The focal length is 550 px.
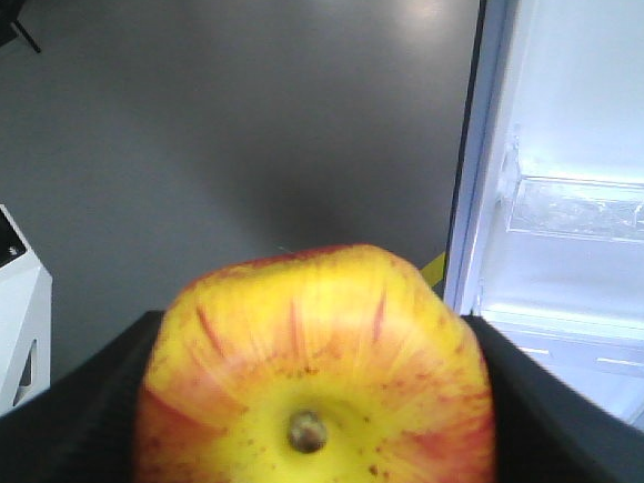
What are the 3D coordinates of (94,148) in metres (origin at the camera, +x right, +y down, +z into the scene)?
(-0.758, -0.313, 1.826)

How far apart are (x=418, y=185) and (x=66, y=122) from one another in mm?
1261

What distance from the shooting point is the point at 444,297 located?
82.9 centimetres

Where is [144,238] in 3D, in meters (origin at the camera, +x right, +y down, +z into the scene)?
(-0.497, -0.010, 1.546)

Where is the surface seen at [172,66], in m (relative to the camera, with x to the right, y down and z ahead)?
(-0.586, -0.690, 2.130)

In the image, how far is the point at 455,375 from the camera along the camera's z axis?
0.092 meters

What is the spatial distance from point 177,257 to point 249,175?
35.0 centimetres

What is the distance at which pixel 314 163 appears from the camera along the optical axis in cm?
169.2

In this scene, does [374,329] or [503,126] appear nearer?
[374,329]

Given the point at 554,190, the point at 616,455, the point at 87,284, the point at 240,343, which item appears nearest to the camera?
the point at 616,455

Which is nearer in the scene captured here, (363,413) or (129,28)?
(363,413)

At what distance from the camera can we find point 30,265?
542 mm

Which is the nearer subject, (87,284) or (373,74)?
(87,284)

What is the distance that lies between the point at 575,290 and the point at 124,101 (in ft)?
5.688

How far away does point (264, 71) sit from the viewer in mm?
2050

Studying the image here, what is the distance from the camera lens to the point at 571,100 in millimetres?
532

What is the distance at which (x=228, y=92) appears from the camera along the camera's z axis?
6.495ft

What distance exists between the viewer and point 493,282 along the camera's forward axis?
2.491 ft

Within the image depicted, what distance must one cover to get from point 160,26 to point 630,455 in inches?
101.60

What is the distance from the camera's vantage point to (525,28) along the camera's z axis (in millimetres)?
459

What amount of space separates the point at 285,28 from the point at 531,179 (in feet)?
6.383

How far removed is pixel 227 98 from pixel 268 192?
0.533 metres

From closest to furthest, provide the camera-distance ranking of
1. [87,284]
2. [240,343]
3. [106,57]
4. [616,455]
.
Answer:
[616,455] → [240,343] → [87,284] → [106,57]
